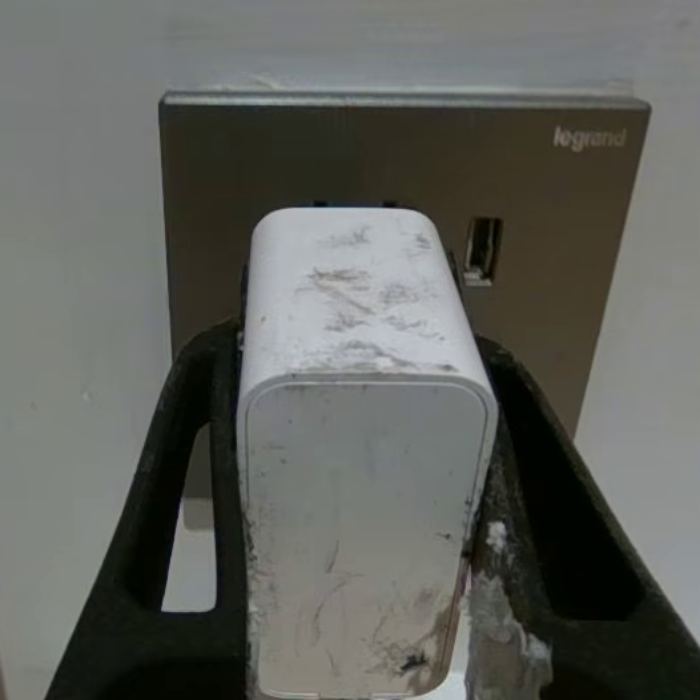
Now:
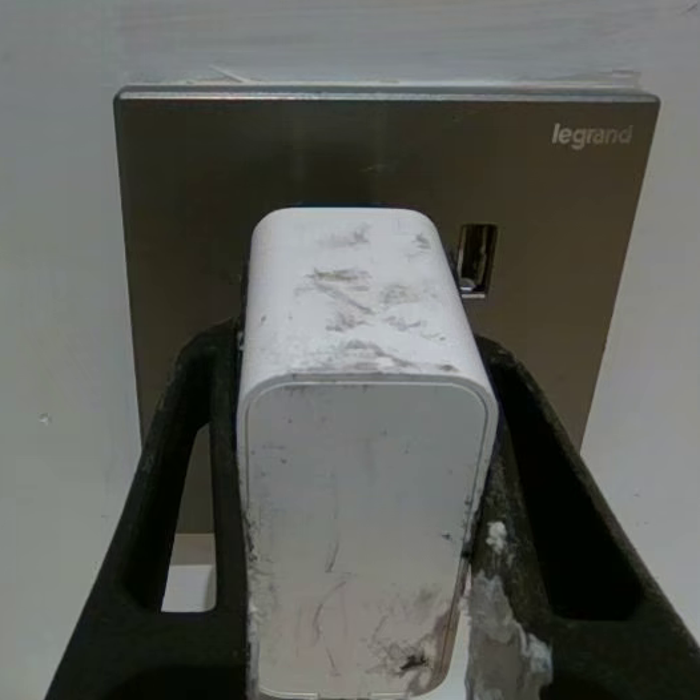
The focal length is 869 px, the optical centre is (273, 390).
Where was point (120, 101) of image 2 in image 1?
[164, 106]
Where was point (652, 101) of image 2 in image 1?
[644, 108]
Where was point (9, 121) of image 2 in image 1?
[61, 123]
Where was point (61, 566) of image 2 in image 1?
[97, 531]
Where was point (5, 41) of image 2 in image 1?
[59, 51]
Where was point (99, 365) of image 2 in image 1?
[137, 345]
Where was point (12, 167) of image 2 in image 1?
[62, 164]
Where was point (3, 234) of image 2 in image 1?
[52, 225]
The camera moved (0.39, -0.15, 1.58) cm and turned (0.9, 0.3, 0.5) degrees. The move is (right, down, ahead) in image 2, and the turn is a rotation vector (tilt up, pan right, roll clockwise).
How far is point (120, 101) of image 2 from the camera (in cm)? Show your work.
In image 1: (164, 106)
Lens distortion: small
Corrected for the turn = (164, 106) rotated by (-0.9, -0.3, -0.5) degrees = (158, 122)
Parallax in x = 158 - 120 = 38 px
Pixels from centre = 158 - 273 = -115 px
Depth = (focal length * move right - pixels from centre * move ahead) / parallax = (869 * 0.39 - (-115) * 1.58) / 38 = (338.91 - (-181.7)) / 38 = 520.61 / 38 = 13.7 cm
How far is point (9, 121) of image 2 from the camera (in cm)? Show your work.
In image 1: (61, 123)
Lens distortion: small
Corrected for the turn = (61, 123) rotated by (-0.9, -0.3, -0.5) degrees = (55, 139)
Parallax in x = 55 - 9 = 46 px
Pixels from centre = 55 - 273 = -218 px
Depth = (focal length * move right - pixels from centre * move ahead) / parallax = (869 * 0.39 - (-218) * 1.58) / 46 = (338.91 - (-344.44)) / 46 = 683.35 / 46 = 14.9 cm
